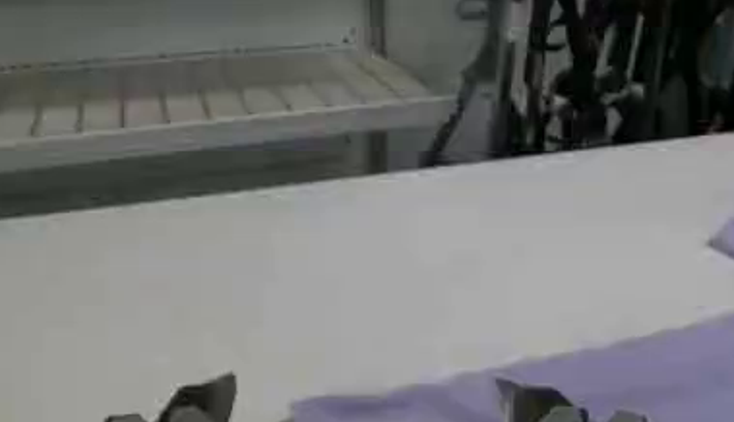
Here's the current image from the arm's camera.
Operator: Where along the depth axis is the spot at (630, 82), counting from the camera in centimeters?
Robot: approx. 127.6 centimeters
Operator: What distance is the spot at (332, 177) from the camera at in centimeters?
Robot: approx. 133.0 centimeters
Operator: How do the spot at (521, 124) and the spot at (411, 254) compare, which is closer to the camera?
Robot: the spot at (411, 254)
Operator: Guess how far the spot at (198, 8) is from the lens. [centimeters]
Robot: approx. 115.0 centimeters
Operator: Is the spot at (126, 192) at less than 50 centimeters from the camera? True or false?
Robot: false
Operator: What's the straight distance from the spot at (126, 192) over to the spot at (521, 124) in centimeters?
Robot: approx. 74.6 centimeters
Operator: What depth does the camera see the spot at (632, 103) at in centimeters?
Robot: approx. 127.0 centimeters
